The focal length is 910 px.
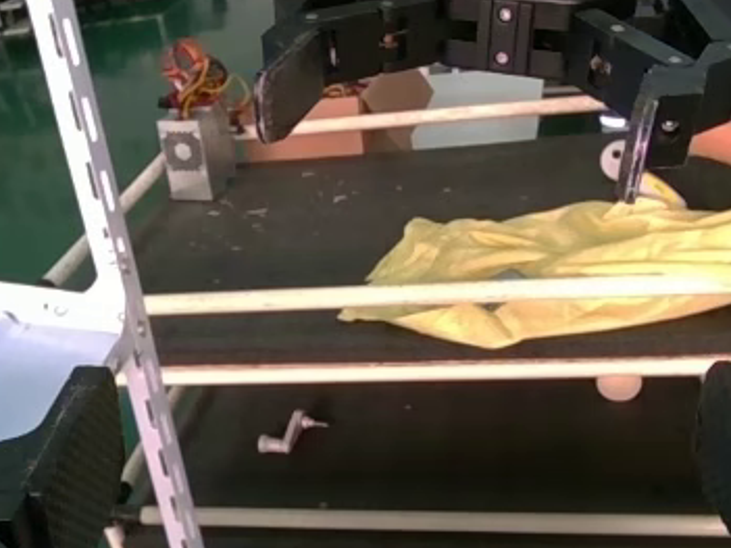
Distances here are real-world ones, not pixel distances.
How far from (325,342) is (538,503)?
46.9 cm

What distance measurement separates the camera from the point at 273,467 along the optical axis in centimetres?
146.5

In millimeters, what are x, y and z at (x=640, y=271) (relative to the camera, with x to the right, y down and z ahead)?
(367, -1, 1221)

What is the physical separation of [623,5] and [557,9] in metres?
0.024

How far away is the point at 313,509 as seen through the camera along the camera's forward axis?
137.2 centimetres

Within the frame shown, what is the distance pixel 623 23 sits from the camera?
293mm

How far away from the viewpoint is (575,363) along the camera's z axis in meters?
1.122

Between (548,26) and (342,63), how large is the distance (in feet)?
0.231

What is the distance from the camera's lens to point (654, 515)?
1356mm

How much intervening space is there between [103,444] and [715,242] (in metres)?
1.211

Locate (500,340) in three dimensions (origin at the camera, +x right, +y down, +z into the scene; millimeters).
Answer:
(173, 87, 1162)

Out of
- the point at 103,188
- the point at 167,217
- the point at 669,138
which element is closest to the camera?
the point at 669,138

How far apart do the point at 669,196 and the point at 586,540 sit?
0.599 m

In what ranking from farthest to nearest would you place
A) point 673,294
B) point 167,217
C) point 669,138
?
point 167,217 → point 673,294 → point 669,138

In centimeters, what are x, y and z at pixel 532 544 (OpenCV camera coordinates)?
(25.2, 41.2, 135.0)

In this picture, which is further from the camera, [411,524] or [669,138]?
[411,524]

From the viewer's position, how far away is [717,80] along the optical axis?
0.269 metres

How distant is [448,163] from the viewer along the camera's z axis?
183.2 centimetres

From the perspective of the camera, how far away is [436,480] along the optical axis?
56.99 inches

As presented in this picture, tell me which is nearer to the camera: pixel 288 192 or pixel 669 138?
pixel 669 138

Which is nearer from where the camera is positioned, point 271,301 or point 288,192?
point 271,301

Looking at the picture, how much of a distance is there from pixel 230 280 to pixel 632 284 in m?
0.604

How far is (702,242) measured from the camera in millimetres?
1247
